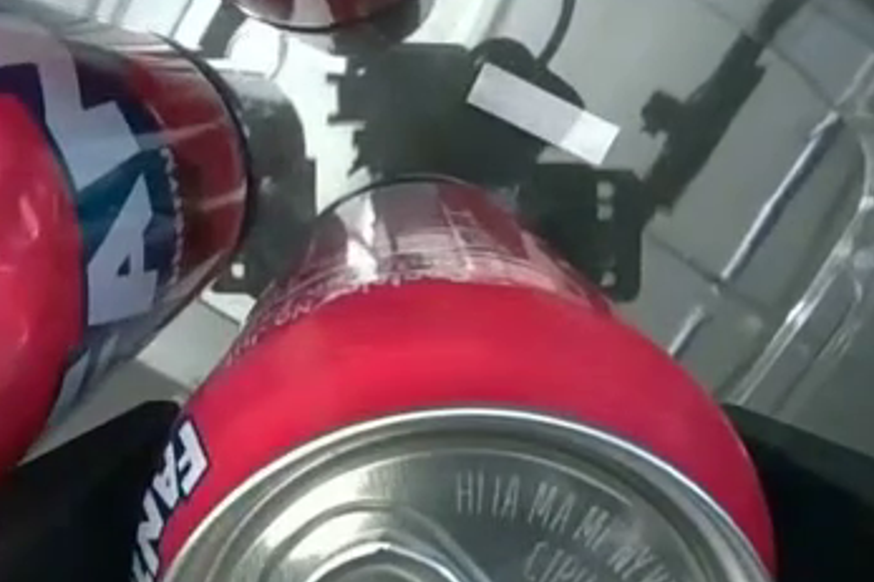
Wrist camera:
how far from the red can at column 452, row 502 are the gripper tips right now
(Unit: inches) 1.8 in
